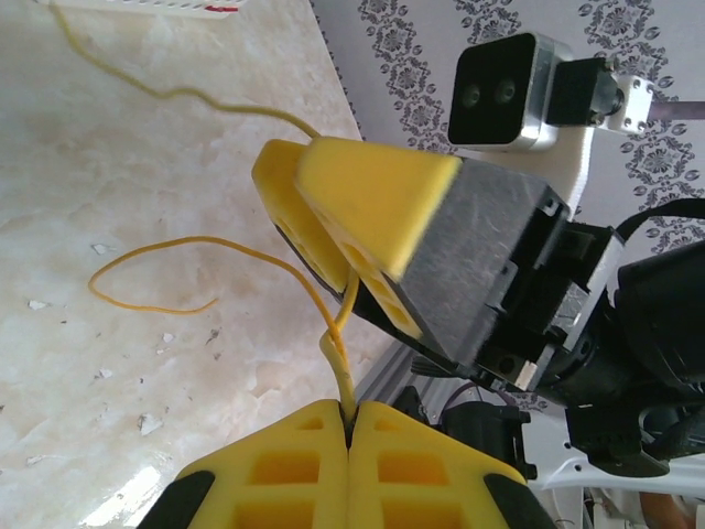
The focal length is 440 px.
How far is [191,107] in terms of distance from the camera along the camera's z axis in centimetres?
37.0

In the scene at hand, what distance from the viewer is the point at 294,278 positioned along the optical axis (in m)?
0.43

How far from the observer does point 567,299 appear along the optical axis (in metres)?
0.13

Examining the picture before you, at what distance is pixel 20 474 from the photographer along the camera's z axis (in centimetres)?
21.3

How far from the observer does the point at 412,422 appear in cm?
8.0

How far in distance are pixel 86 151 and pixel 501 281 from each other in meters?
0.28

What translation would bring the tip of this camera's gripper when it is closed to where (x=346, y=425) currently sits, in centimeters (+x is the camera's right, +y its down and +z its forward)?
(-0.1, -0.5, -1.4)

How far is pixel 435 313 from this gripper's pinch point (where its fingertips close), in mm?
36

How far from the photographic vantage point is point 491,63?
16.3 centimetres

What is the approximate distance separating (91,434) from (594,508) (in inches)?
53.69

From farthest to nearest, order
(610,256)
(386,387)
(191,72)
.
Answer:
1. (386,387)
2. (191,72)
3. (610,256)

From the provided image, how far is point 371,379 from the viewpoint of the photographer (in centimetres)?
49.8

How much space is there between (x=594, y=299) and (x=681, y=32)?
21.79 inches

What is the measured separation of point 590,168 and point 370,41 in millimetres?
371

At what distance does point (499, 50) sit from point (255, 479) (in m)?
0.16

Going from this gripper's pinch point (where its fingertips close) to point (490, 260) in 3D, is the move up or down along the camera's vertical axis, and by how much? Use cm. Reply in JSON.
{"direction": "up", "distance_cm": 3.6}

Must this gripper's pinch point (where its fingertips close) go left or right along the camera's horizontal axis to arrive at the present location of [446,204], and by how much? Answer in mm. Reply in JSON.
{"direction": "right", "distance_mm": 23}

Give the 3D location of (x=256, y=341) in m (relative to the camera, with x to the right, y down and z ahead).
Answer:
(-0.075, 0.061, 0.364)

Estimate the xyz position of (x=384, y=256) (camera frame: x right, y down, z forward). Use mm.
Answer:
(9, -3, 102)

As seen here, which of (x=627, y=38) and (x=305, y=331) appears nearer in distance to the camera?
(x=305, y=331)

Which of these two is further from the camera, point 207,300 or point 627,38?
point 627,38

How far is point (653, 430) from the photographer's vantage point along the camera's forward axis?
180mm

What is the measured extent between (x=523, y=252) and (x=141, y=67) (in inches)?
13.06

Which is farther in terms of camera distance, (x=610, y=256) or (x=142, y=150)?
(x=142, y=150)

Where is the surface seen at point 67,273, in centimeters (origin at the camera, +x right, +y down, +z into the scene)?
(-16.4, 0.3, 25.4)

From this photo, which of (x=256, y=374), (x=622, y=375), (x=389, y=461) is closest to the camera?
(x=389, y=461)

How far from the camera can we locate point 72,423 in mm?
236
